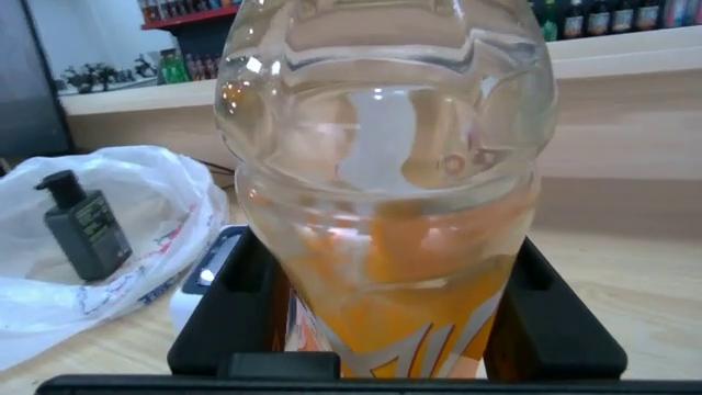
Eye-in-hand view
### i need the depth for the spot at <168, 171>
~21.5 inches

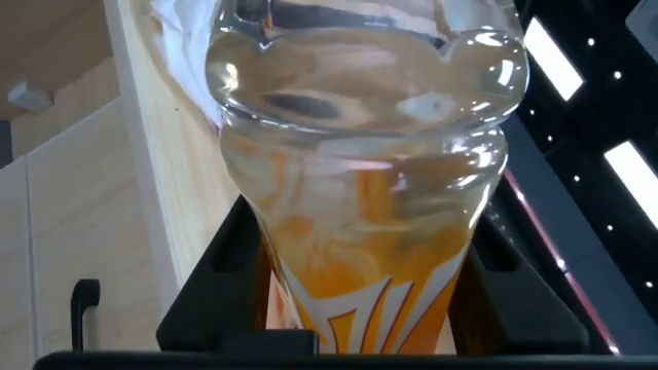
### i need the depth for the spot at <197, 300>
~2.9 inches

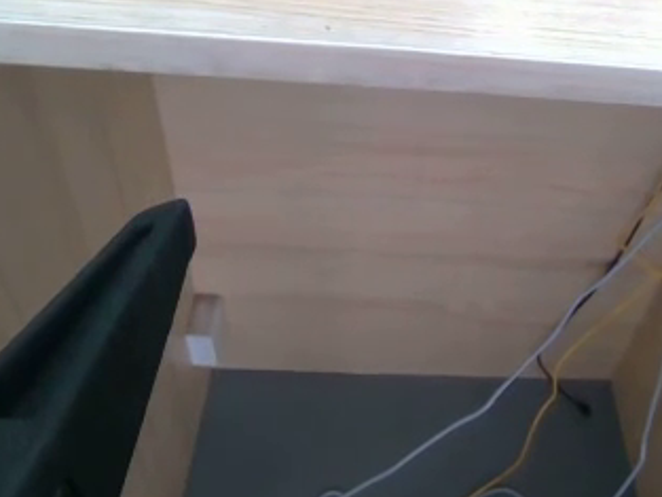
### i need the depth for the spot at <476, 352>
~47.2 inches

